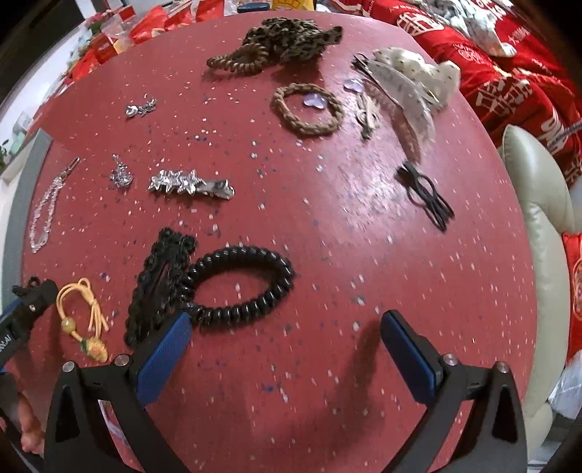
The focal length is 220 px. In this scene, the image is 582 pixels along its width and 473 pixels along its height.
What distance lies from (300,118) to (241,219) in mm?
89

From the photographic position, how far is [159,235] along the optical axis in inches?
4.77

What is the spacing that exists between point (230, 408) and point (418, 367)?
102 mm

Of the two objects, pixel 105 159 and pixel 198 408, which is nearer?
pixel 198 408

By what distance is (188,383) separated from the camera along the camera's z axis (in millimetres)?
106

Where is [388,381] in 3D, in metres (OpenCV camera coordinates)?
(0.062, 0.080, 0.106)

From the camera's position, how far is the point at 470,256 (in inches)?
4.84

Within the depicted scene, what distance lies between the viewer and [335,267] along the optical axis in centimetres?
12.2

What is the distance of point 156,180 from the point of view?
129mm

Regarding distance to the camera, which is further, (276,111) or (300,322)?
(276,111)

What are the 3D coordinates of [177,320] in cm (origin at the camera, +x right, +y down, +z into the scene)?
(-5.2, 3.5, 9.6)

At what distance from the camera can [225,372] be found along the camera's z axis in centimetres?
10.8

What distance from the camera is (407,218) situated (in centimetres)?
12.9

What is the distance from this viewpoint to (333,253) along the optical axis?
0.12 m

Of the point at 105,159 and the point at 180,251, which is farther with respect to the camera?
the point at 105,159

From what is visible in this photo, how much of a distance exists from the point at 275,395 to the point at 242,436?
1.55 inches

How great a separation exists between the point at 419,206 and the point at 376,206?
0.04 meters
